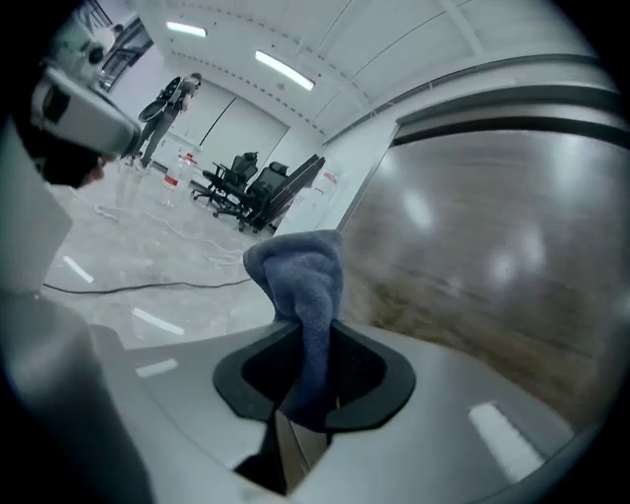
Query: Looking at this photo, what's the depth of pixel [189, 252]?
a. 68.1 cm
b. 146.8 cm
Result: a.
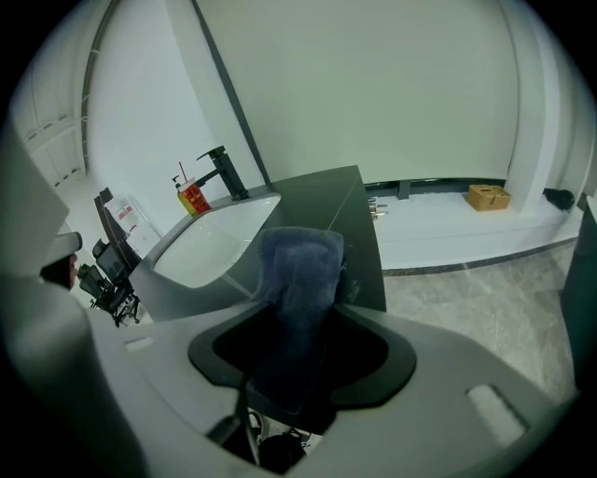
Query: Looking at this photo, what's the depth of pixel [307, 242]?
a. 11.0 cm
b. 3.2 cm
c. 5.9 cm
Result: a.
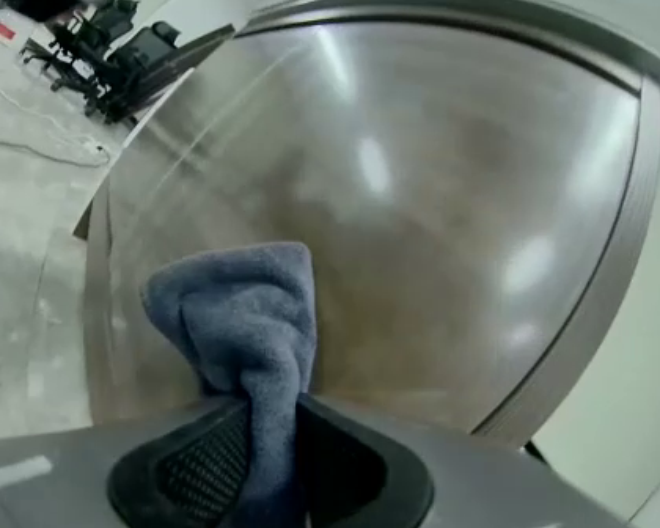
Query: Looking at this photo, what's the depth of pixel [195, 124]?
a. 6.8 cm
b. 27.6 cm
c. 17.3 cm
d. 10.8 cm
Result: b.
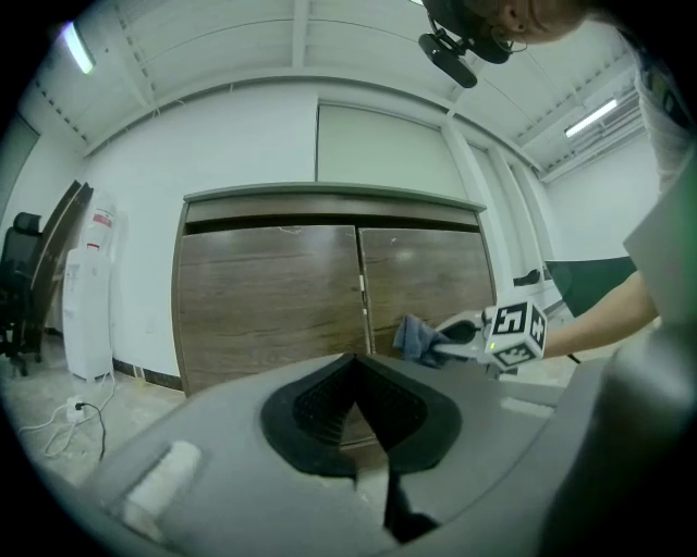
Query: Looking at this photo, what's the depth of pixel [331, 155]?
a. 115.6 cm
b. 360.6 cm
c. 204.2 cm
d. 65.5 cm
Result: a.
